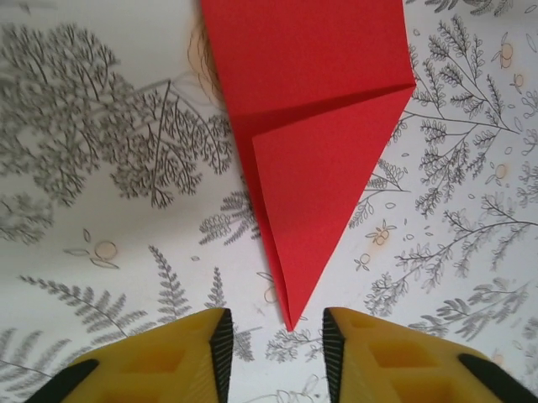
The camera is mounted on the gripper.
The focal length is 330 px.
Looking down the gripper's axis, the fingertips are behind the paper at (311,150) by 2.8in.
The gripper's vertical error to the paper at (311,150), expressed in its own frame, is 1.1in up.
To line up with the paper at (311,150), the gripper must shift right.
